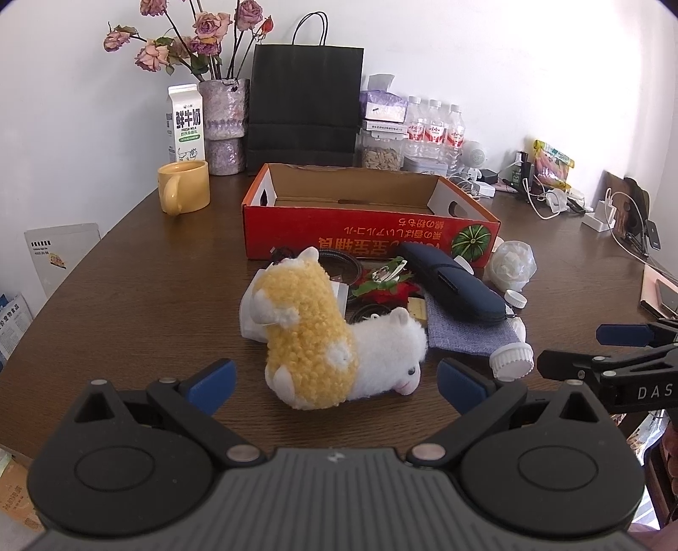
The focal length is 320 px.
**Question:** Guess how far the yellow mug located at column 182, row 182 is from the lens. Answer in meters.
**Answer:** 0.466 meters

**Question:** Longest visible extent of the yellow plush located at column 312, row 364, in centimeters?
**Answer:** 9.9 centimeters

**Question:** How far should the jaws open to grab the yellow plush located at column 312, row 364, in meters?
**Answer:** 0.053 meters

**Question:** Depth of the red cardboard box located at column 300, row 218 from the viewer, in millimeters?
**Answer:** 353 millimeters

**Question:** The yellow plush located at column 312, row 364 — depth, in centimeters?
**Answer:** 18.8 centimeters

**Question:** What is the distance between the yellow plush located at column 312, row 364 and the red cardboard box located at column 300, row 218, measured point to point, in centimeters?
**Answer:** 20.7 centimeters

